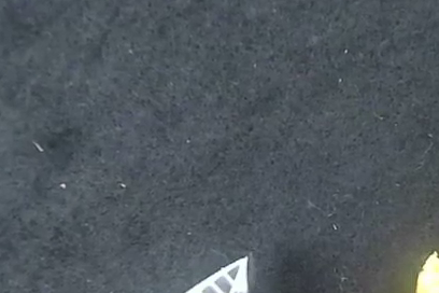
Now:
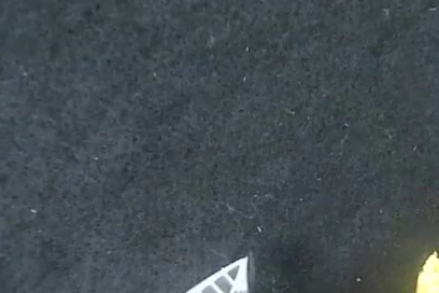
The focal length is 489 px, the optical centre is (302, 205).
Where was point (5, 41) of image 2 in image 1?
[115, 16]
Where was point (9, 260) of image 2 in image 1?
[95, 228]
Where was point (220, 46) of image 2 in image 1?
[320, 46]
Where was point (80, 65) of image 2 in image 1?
[183, 48]
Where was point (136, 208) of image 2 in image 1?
[220, 193]
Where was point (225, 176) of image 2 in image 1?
[308, 171]
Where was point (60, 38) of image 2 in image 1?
[169, 20]
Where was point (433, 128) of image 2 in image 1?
out of view
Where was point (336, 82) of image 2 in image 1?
[426, 93]
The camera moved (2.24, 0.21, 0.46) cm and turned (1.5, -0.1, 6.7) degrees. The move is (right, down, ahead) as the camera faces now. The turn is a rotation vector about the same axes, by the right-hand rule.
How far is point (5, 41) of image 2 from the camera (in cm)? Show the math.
Match in image 1: (115, 16)
Lens distortion: small
Without the rotation = (115, 16) rotated by (-1.5, 0.1, -6.7) degrees = (98, 53)
Disparity in x = 98 - 5 = 93 px
Pixels from centre = 98 - 302 = -204 px
Depth = (focal length * move right - pixels from centre * move ahead) / disparity = (489 * 2.24 - (-204) * 0.46) / 93 = (1095.36 - (-93.84)) / 93 = 1189.2 / 93 = 12.8 cm
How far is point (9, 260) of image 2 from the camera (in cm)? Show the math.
Match in image 1: (95, 228)
Lens distortion: small
Without the rotation = (95, 228) rotated by (-1.5, 0.1, -6.7) degrees = (100, 265)
Disparity in x = 100 - 9 = 91 px
Pixels from centre = 100 - 302 = -202 px
Depth = (focal length * move right - pixels from centre * move ahead) / disparity = (489 * 2.24 - (-202) * 0.46) / 91 = (1095.36 - (-92.92)) / 91 = 1188.28 / 91 = 13.1 cm
